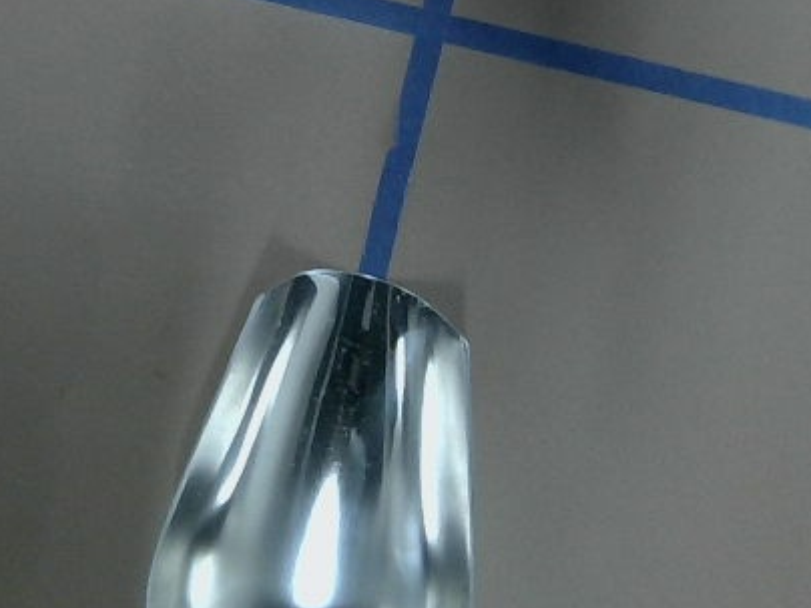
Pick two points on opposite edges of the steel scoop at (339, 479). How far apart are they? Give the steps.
Physical span ~ 9.1 cm
Edge pixels: (183, 479), (468, 479)
Apparent span = 468 - 183 = 285 px
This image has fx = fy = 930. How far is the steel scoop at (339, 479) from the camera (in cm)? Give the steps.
Depth = focal length * physical span / apparent span = 930 * 9.1 / 285 = 29.7 cm
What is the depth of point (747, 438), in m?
0.320
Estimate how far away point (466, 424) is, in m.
0.307
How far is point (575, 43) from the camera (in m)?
0.321
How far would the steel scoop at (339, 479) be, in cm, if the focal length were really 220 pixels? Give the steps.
Depth = focal length * physical span / apparent span = 220 * 9.1 / 285 = 7.0 cm
